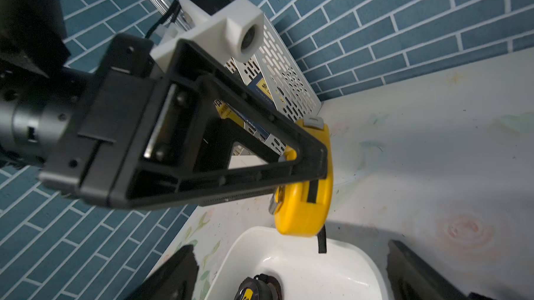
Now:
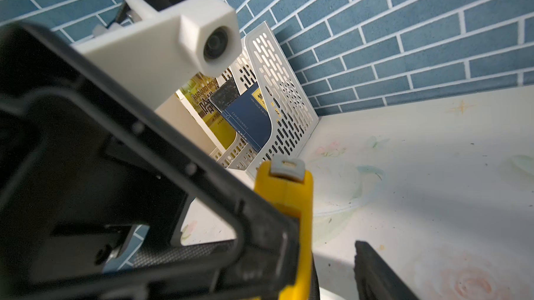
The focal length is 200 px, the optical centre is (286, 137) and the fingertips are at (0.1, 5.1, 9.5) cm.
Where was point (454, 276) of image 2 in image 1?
[447, 223]
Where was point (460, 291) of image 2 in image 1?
[452, 233]
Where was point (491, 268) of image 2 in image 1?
[478, 213]
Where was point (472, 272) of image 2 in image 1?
[463, 217]
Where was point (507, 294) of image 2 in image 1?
[492, 230]
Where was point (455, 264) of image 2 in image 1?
[448, 213]
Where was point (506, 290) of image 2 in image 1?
[491, 228]
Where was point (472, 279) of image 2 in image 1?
[462, 223]
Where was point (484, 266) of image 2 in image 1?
[473, 212]
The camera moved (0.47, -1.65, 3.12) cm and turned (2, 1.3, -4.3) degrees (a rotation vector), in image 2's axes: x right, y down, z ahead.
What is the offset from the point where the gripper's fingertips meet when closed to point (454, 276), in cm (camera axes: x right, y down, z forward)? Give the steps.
Same point in image 1: (447, 223)
Lens distortion: small
Corrected for the turn = (447, 223) rotated by (-2, -1.3, 4.3) degrees = (435, 242)
Shift in y = 242 - 276 = -34 px
Pixels from centre = 242 - 137 = 105 px
Depth = (focal length * move down - pixels from centre * move ahead) / shift = (200 * (-1.65) - 105 * 3.12) / (-34) = (-330 - 327.6) / (-34) = -657.6 / (-34) = 19.3 cm
Right of the camera: about 16.3 cm
Down from the camera: about 12.6 cm
Offset = (right, down, depth) - fingertips = (16.3, 12.6, 19.3) - (0.1, 5.1, 9.5) = (16.2, 7.5, 9.8) cm
Would the fingertips close on that exact spot? no
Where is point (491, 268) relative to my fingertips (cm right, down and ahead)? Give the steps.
Same point in image 1: (478, 213)
Lens distortion: small, but non-square pixels can throw off triangulation
Depth: about 19.2 cm
Right of the camera: about 19.8 cm
Down from the camera: about 11.8 cm
Offset = (right, down, depth) - fingertips = (19.8, 11.8, 19.2) - (0.1, 5.1, 9.5) = (19.7, 6.7, 9.7) cm
Would the fingertips close on that exact spot? no
